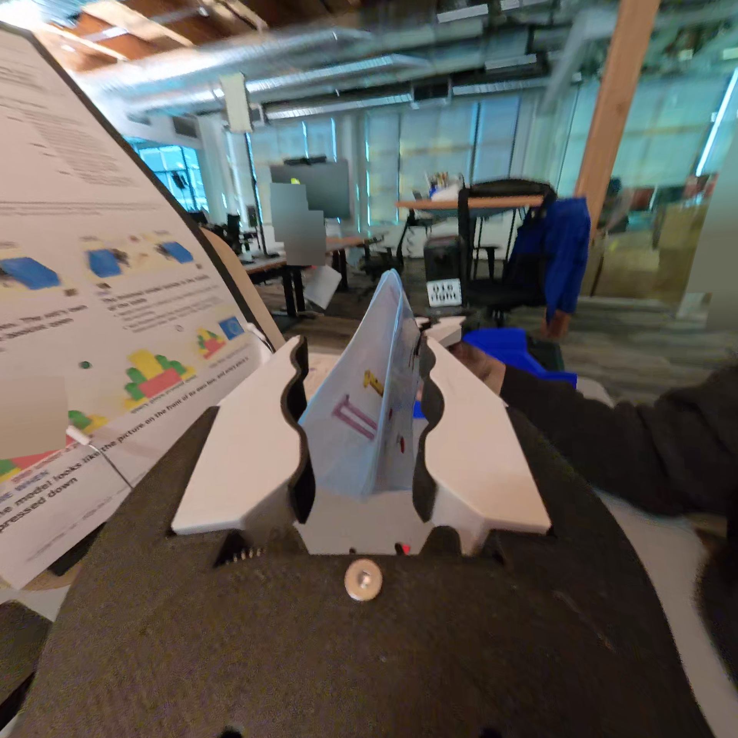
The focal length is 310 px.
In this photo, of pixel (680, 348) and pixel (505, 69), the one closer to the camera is pixel (680, 348).
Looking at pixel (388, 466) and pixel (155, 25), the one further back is pixel (155, 25).
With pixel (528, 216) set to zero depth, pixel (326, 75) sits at seven feet.
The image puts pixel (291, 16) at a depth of thirteen feet.
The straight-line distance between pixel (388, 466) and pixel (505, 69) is twenty-one feet.
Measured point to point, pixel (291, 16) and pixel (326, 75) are two feet apart.
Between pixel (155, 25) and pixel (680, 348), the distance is twenty-three feet.
